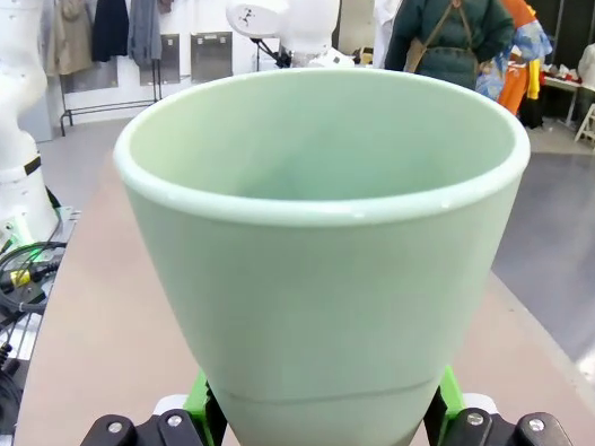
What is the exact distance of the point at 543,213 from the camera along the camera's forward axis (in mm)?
2512

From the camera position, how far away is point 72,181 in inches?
105.21

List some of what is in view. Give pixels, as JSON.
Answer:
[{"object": "cup", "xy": [324, 234]}]

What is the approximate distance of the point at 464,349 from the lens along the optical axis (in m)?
0.427

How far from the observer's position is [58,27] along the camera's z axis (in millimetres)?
2950

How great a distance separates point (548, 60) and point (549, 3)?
0.773 metres

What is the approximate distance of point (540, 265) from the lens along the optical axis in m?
2.000

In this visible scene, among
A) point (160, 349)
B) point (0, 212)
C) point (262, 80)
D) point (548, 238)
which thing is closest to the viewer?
point (262, 80)

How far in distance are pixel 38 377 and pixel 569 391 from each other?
0.593m

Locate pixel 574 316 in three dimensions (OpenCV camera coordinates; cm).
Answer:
(135.4, 45.3, 165.0)

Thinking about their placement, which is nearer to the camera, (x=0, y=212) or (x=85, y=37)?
(x=0, y=212)

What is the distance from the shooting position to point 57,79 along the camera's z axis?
3.279 metres

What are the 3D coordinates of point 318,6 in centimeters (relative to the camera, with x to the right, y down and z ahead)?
(2.9, -32.9, 56.1)

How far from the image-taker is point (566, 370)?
137.0 cm

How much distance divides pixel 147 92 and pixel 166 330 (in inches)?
147.66

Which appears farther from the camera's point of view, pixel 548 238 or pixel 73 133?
pixel 73 133

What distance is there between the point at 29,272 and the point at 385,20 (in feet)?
6.324

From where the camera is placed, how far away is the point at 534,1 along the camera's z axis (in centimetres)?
388.7
